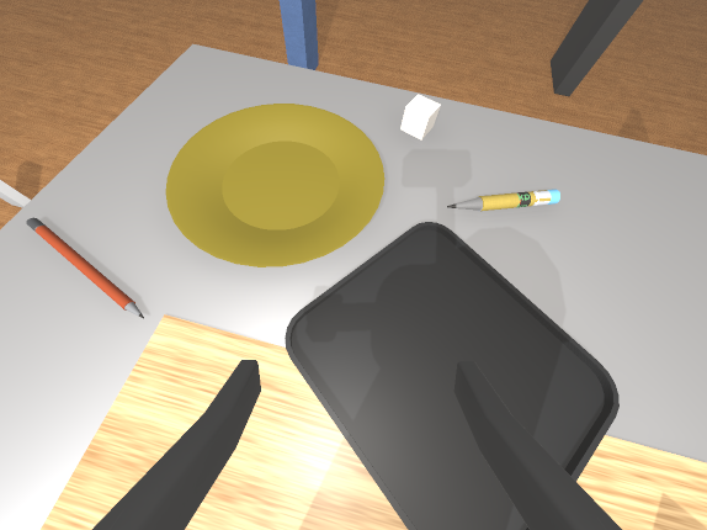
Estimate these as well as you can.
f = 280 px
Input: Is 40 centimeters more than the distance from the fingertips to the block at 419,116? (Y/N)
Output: Y
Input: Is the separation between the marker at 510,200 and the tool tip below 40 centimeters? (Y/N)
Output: Y
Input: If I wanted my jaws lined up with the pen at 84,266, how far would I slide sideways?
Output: left 21.0 centimeters
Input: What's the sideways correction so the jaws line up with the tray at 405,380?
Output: right 3.4 centimeters
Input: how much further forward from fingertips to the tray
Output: 5.2 centimeters
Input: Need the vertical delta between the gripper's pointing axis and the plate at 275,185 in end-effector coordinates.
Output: up 7.9 centimeters
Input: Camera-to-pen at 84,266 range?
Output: 21.7 centimeters
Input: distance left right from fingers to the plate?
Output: left 7.9 centimeters
